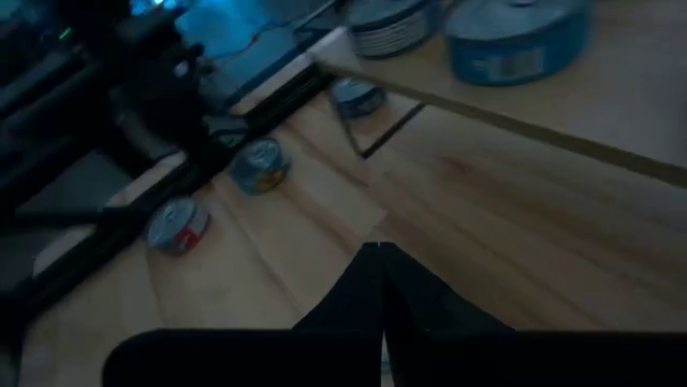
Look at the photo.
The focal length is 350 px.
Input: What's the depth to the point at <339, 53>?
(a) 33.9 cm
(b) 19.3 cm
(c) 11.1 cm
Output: a
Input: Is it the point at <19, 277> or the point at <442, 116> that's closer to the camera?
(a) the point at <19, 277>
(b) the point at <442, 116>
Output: b
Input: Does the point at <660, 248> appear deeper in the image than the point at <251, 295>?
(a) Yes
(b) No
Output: b
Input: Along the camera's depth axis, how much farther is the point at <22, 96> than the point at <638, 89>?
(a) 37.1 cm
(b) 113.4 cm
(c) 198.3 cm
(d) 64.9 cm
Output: d
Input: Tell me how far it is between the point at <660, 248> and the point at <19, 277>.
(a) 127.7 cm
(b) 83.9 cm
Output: b
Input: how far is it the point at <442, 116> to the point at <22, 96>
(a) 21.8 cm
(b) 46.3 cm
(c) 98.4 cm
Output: c
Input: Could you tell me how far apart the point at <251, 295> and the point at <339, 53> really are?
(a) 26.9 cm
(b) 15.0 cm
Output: a
